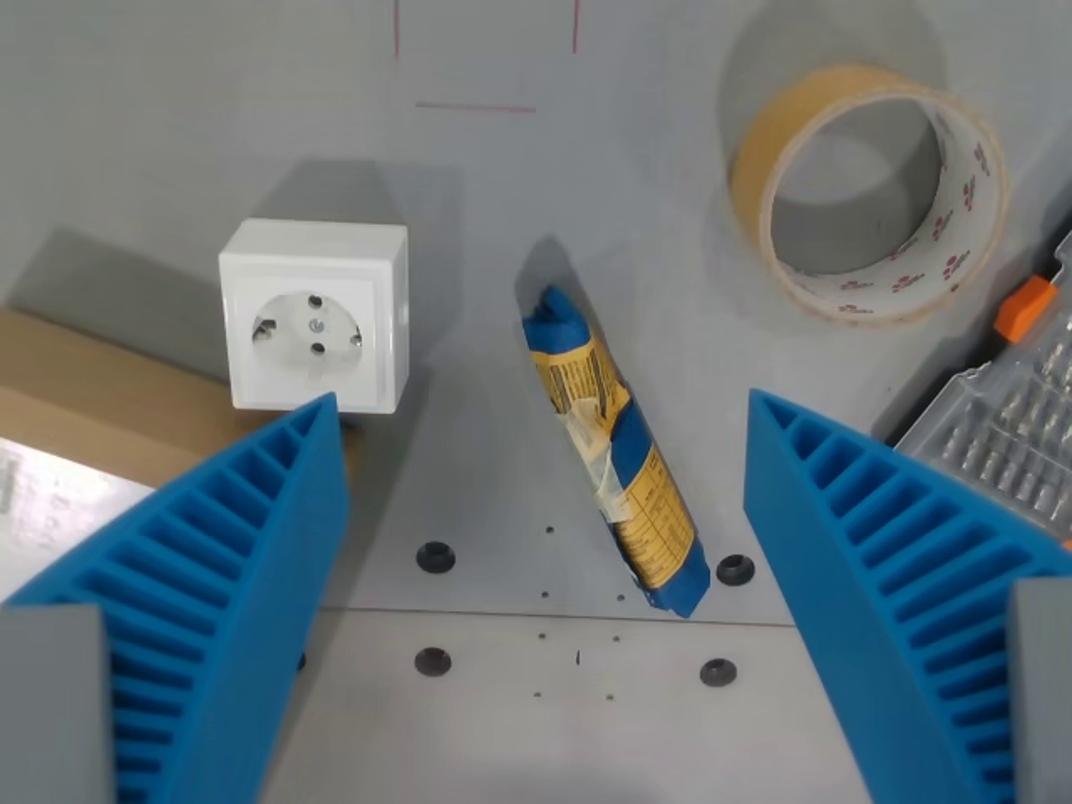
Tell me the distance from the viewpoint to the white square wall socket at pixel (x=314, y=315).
Roughly 38.2 centimetres from the viewpoint.
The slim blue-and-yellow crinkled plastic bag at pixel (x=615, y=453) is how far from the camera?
41.2 centimetres or so.
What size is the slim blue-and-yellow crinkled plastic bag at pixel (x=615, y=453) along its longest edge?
15.5 centimetres, roughly.
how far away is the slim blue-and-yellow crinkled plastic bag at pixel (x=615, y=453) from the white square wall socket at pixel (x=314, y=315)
~13.1 centimetres
